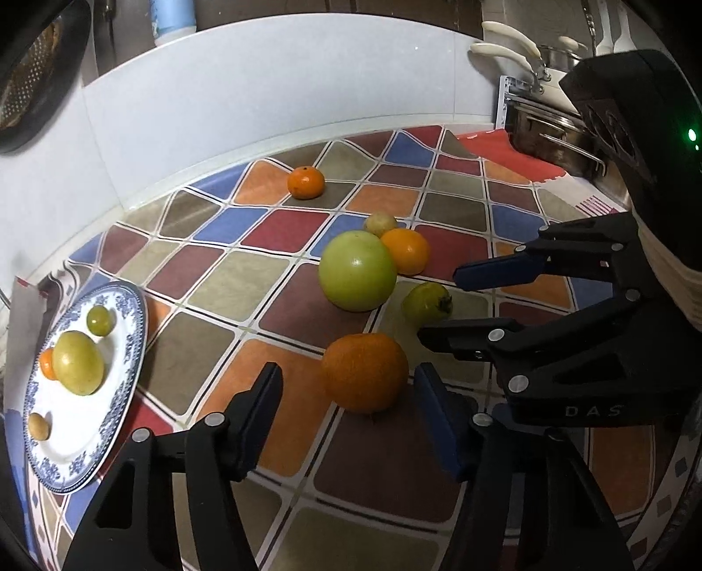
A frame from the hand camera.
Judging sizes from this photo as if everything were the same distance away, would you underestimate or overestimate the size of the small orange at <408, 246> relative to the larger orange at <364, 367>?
underestimate

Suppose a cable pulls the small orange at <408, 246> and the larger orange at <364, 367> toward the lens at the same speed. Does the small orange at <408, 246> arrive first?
no

